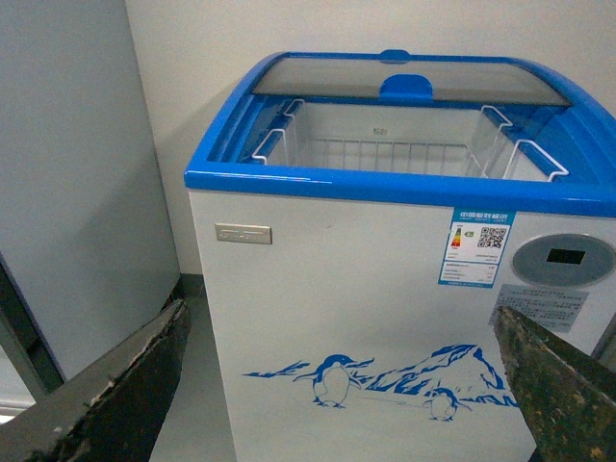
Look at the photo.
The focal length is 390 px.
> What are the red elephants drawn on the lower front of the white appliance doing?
There are no red elephants there; the drawings on the lower front are blue and show penguins.
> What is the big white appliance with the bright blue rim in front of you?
A chest freezer
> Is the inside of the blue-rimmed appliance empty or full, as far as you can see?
The part of the inside that I can see looks empty.
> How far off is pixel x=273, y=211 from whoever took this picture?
Depth: 439 mm.
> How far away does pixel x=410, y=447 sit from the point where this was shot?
Approximately 637 mm.
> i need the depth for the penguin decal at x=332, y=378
I'd say 570 mm.
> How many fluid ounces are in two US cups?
Two US cups hold 16 US fluid ounces.
